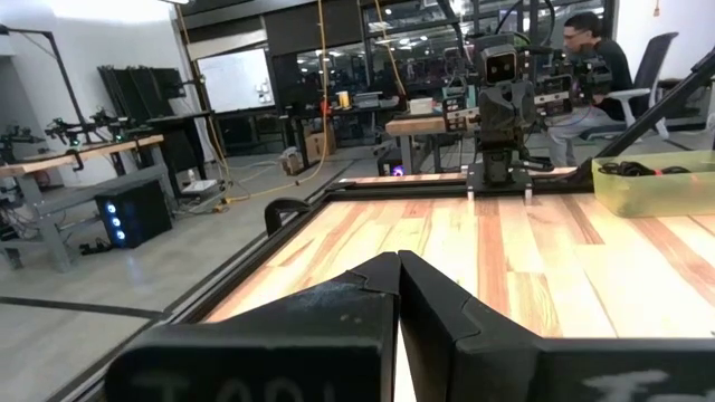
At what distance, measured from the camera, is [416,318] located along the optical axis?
80 mm

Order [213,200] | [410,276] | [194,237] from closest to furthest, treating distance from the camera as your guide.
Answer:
[410,276]
[194,237]
[213,200]

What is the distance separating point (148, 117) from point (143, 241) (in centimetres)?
142.8

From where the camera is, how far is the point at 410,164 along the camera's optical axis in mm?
2096

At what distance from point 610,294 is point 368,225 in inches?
15.11

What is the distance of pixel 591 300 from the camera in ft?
1.25

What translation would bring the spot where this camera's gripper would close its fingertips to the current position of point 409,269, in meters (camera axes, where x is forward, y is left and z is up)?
(-0.019, -0.002, 0.003)

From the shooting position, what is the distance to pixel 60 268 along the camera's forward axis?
105.00 inches

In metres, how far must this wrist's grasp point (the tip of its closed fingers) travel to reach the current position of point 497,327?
0.05

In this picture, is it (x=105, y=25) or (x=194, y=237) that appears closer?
(x=194, y=237)

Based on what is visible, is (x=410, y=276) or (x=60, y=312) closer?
(x=410, y=276)

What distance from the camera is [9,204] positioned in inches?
105.10

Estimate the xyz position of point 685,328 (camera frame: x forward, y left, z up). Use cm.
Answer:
(32.7, -29.6, -11.3)

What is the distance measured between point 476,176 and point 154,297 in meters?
2.11

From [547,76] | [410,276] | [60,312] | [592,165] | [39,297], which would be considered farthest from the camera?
[39,297]

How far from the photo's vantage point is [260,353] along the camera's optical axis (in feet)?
0.12

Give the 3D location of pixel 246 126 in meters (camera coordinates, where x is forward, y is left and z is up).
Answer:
(4.978, 1.582, 1.079)

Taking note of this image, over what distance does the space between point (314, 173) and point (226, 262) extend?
192.5 cm

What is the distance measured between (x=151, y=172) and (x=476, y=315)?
3.79m

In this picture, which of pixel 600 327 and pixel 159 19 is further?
pixel 159 19

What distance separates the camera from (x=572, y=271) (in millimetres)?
438

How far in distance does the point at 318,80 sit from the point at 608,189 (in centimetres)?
395.9

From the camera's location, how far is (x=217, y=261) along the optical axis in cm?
250.4

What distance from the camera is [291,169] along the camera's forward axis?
14.583ft

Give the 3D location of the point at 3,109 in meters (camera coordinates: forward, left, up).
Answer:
(3.267, 3.249, 0.865)

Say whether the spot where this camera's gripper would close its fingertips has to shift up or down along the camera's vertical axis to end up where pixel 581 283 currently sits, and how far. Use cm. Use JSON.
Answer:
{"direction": "down", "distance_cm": 7.1}

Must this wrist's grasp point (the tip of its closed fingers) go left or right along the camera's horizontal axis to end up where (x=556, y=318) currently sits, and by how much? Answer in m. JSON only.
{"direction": "right", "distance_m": 0.187}
